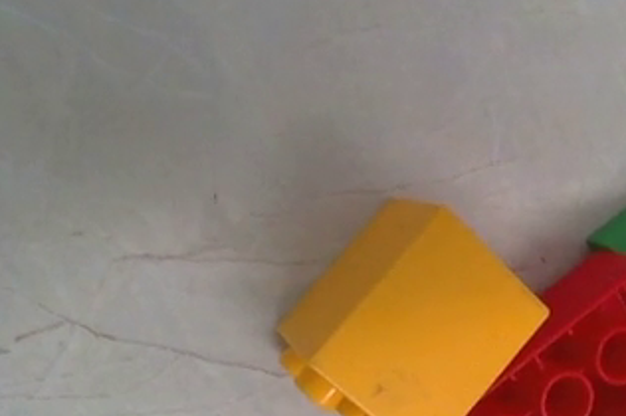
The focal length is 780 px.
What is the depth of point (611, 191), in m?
0.192
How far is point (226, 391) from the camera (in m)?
0.166
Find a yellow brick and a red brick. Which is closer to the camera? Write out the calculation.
Yellow brick: at (409, 323), depth ≈ 14.3 cm
Red brick: at (567, 393), depth ≈ 17.4 cm
Compare the depths: 14.3 < 17.4
Closer to the camera: yellow brick
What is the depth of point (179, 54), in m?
0.153
